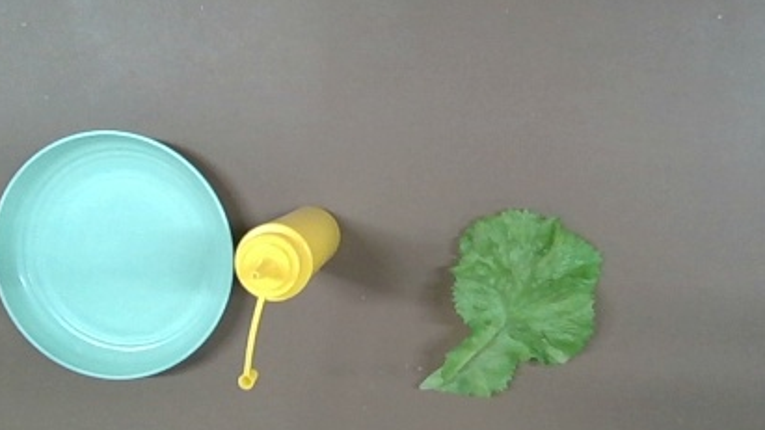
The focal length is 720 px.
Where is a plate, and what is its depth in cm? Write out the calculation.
Position in the image: (108, 233)
Opposite edges: (111, 131), (111, 378)
Size in the image = 378 - 131 = 247 px
True size ≈ 19.8 cm
Depth = focal length × true size / size in the image = 720 × 19.8 / 247 = 57.7 cm
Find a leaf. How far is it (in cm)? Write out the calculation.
Position in the image: (527, 272)
Opposite edges: (498, 391), (545, 216)
Size in the image = √((545 - 498)² + (391 - 216)²) = 181 px
True size ≈ 14.2 cm
Depth = focal length × true size / size in the image = 720 × 14.2 / 181 = 56.5 cm
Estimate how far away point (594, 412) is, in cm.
57.2
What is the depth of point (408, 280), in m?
0.574
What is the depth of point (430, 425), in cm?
58.3
